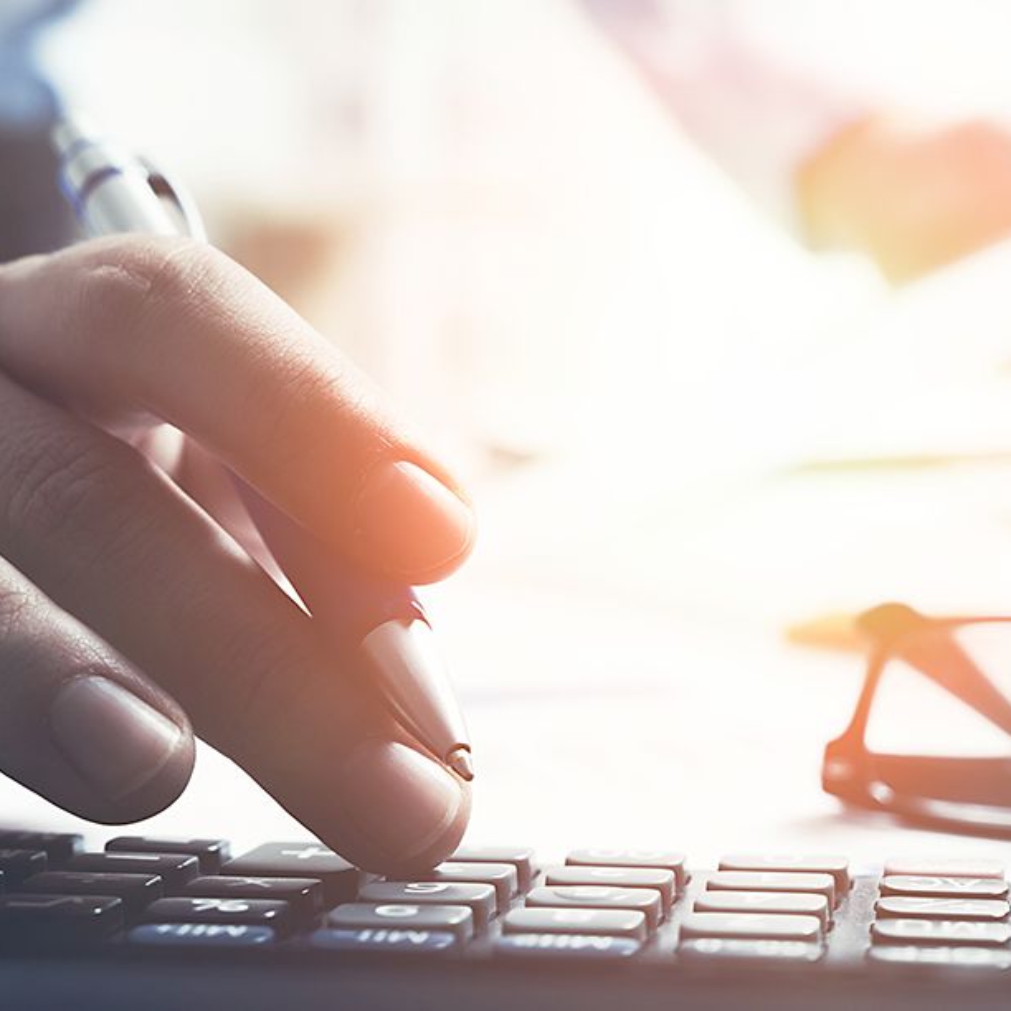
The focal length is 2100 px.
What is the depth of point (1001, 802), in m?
0.32
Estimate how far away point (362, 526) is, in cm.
25.5
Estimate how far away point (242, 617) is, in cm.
25.6
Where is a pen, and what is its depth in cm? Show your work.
Location: (299, 557)
Opposite edges: (73, 123), (466, 777)
Span in the image = √((466 - 73)² + (777 - 123)²) = 763 px
Real span ≈ 9.5 cm
Distance from the camera = focal length · real span / span in the image = 2100 · 9.5 / 763 = 26.1 cm
